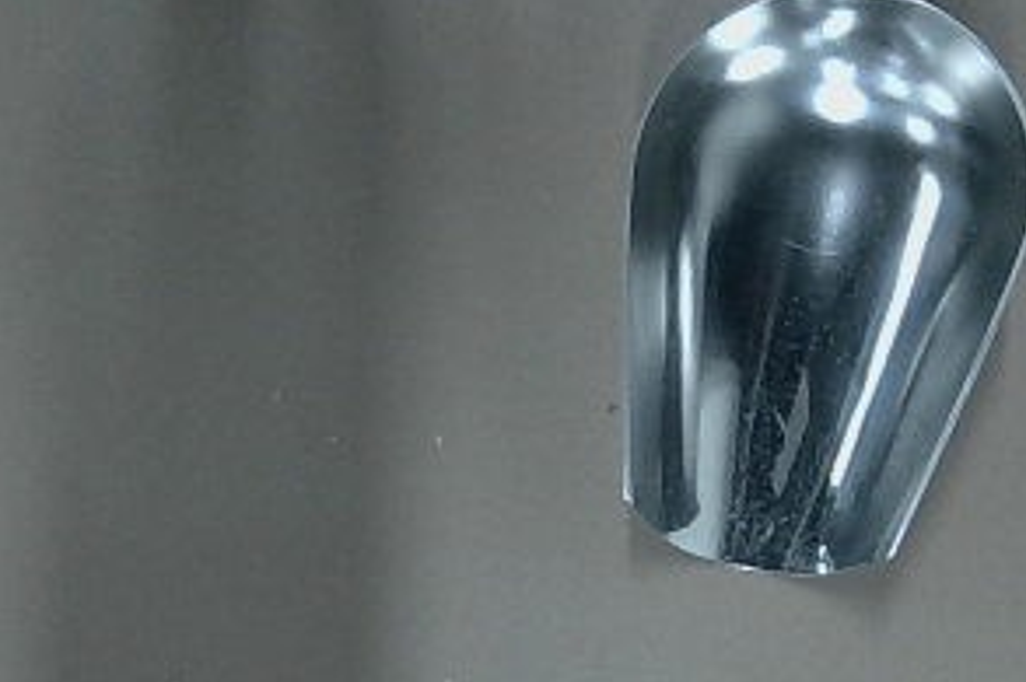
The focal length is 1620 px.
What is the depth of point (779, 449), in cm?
41.1
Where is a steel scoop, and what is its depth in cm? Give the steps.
Position in the image: (821, 320)
Edges: (674, 69), (1010, 78)
Size in pixels = sqrt((1010 - 674)^2 + (78 - 69)^2) = 336 px
True size: about 8.1 cm
Depth = focal length * true size / size in pixels = 1620 * 8.1 / 336 = 39.1 cm
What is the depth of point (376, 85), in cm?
42.5
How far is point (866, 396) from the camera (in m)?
0.409
